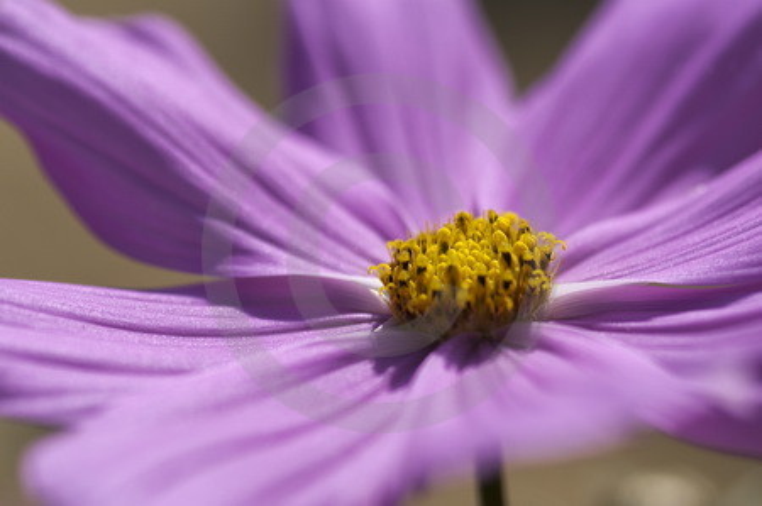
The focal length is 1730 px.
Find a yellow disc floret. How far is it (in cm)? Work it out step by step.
Pixel: (469, 275)
Edges: (381, 290), (554, 258)
Span in pixels = √((554 - 381)² + (290 - 258)²) = 176 px
Physical span ≈ 1.2 cm
Distance = focal length × physical span / span in pixels = 1730 × 1.2 / 176 = 11.8 cm
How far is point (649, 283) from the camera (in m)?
0.121
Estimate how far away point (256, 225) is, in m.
0.131
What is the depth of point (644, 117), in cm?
14.2
